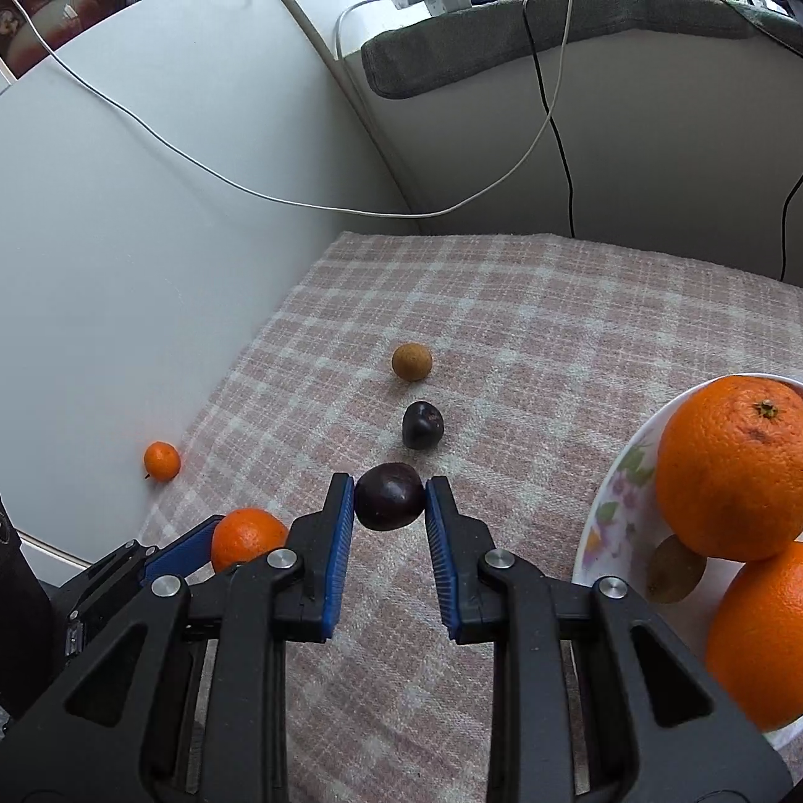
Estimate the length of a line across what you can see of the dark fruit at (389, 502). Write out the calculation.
True size ≈ 2.3 cm
Edge pixels: (389, 462), (389, 530)
Size in pixels = 530 - 462 = 68 px
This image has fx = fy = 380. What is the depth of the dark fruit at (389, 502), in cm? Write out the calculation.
Distance = focal length · true size / size in pixels = 380 · 2.3 / 68 = 12.9 cm
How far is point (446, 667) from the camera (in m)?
0.142
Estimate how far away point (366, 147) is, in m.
0.429
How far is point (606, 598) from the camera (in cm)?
6.3
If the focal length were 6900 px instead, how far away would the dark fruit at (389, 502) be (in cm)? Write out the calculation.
Distance = focal length · true size / size in pixels = 6900 · 2.3 / 68 = 233.4 cm
